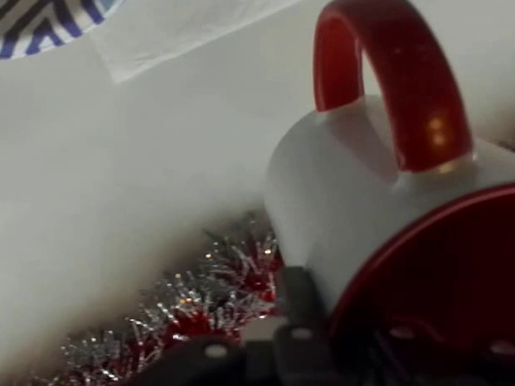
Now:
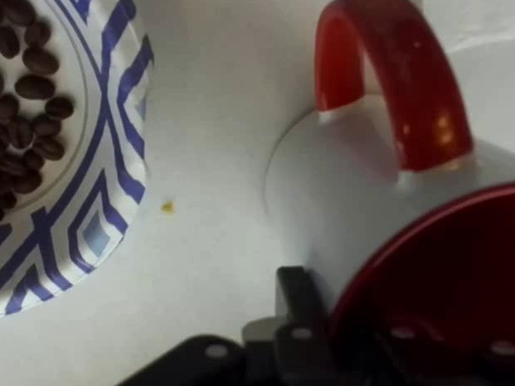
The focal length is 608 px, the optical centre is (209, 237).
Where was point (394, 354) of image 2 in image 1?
on the gripper
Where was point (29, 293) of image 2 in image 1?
out of view
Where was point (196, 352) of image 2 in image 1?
on the gripper
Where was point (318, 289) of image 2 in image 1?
on the gripper
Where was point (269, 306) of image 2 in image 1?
[82, 278]
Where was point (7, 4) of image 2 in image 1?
out of view
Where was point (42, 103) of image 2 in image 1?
out of view
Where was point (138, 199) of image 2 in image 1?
out of view
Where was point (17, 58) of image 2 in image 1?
out of view
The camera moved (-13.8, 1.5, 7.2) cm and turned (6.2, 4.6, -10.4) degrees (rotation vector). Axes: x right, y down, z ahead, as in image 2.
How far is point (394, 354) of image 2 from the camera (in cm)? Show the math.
In image 1: it moves with the camera, so can't triangulate
Estimated depth ≈ 12.0 cm
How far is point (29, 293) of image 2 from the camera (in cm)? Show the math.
In image 1: out of view, so can't triangulate
Estimated depth ≈ 21.7 cm
